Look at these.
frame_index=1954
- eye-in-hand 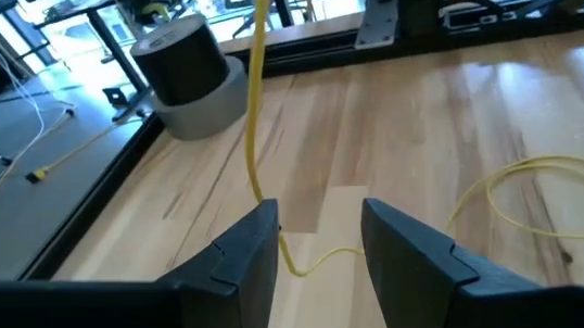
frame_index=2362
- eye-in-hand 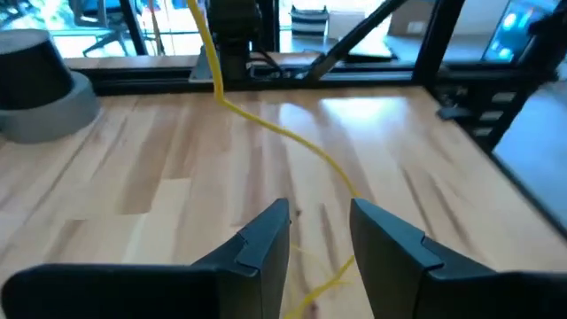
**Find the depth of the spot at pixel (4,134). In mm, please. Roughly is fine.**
Roughly 423 mm.

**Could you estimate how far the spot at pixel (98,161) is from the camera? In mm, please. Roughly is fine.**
Roughly 397 mm.

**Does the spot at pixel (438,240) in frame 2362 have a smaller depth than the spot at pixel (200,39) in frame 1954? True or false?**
True.

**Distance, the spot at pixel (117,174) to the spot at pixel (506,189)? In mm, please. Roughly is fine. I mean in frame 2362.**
Roughly 509 mm.

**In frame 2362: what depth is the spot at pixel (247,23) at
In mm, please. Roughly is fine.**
Roughly 466 mm.

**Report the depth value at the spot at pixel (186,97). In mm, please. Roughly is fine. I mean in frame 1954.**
Roughly 453 mm.

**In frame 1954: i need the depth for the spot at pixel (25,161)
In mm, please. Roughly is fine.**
Roughly 2762 mm.

